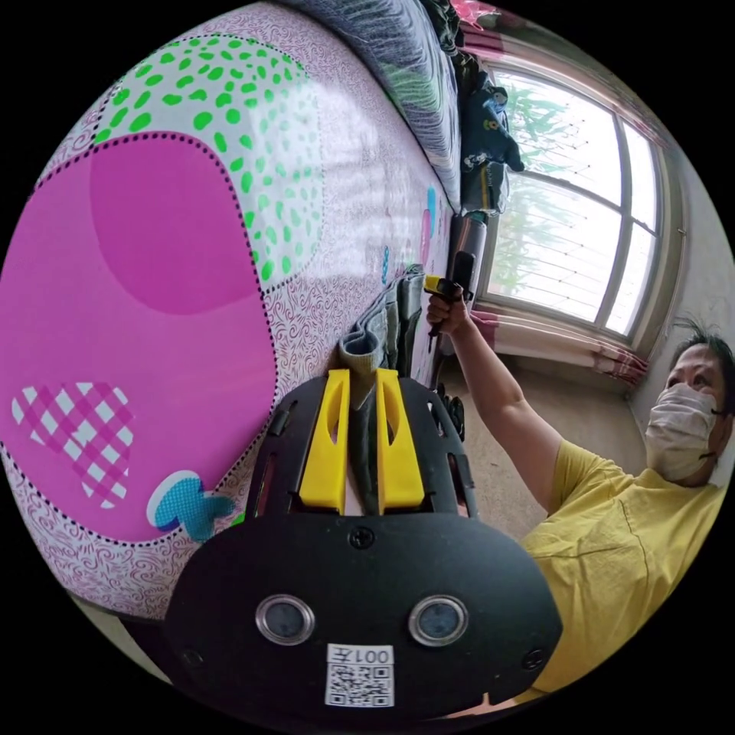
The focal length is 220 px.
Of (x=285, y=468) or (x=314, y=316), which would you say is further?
(x=314, y=316)

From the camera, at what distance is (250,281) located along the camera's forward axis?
79mm

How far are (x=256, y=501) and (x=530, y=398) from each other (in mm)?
2038

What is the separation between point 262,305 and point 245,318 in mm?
11

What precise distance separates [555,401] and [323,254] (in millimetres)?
2143

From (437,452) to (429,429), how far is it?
11 mm

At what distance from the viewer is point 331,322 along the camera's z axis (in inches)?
5.94

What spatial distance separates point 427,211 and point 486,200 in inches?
30.30

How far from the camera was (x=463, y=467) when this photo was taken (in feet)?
0.235

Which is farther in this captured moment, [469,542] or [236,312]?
[236,312]

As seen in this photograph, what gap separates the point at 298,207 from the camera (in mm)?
88

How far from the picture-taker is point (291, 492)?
6.3cm

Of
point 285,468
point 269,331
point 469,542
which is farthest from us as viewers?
point 269,331

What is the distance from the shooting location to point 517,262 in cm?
152.5

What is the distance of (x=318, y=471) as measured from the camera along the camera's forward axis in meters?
0.070

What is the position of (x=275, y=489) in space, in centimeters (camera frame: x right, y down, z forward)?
(-3.2, 3.9, 6.3)

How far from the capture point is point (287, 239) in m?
0.090

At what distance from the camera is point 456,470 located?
72 millimetres

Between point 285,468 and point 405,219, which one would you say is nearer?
point 285,468

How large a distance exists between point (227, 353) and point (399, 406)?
78 mm

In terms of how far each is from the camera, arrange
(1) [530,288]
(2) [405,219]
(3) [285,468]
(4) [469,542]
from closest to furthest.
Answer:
(4) [469,542], (3) [285,468], (2) [405,219], (1) [530,288]

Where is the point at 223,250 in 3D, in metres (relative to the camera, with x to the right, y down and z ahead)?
(-0.055, -0.046, 0.062)

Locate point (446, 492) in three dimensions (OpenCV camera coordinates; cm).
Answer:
(2.5, 3.9, 6.3)
